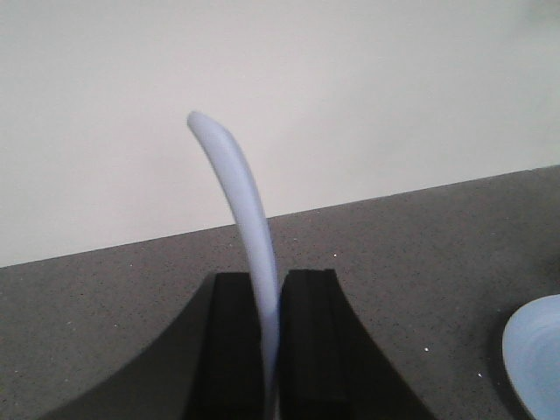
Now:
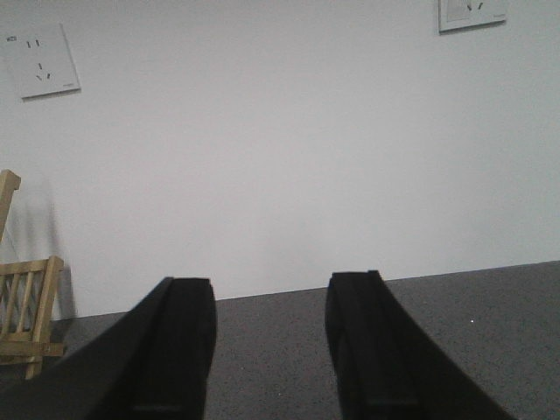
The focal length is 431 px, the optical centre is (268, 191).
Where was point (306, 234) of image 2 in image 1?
[180, 180]
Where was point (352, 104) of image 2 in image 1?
[224, 41]
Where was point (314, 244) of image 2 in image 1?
[189, 189]
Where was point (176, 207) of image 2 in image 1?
[22, 155]
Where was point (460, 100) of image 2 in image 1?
[332, 42]
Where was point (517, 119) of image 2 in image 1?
[382, 63]
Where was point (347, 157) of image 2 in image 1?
[221, 98]
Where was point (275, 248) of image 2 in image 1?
[146, 195]
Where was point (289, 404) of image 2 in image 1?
hidden
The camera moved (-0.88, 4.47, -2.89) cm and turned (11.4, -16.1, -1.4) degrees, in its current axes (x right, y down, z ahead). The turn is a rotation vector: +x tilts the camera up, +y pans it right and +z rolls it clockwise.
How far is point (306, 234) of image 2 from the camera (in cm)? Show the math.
Match in image 1: (180, 180)
Lens distortion: small
With the camera's turn undone = (180, 180) rotated by (-11.4, 16.1, 1.4) degrees = (302, 266)
Disparity in y = 266 - 234 = 32 px
Pixels from centre = 266 - 191 = 75 px
Depth = (focal length * move down - pixels from centre * move ahead) / disparity = (431 * 4.47 - 75 * (-2.89)) / 32 = (1926.57 - (-216.75)) / 32 = 2143.32 / 32 = 67.0 cm
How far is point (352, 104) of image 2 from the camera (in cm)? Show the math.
Match in image 1: (224, 41)
Lens distortion: small
With the camera's turn undone = (224, 41) rotated by (-11.4, 16.1, 1.4) degrees = (348, 132)
Disparity in y = 132 - 104 = 28 px
Pixels from centre = 132 - 191 = -59 px
Depth = (focal length * move down - pixels from centre * move ahead) / disparity = (431 * 4.47 - (-59) * (-2.89)) / 28 = (1926.57 - 170.51) / 28 = 1756.06 / 28 = 62.7 cm
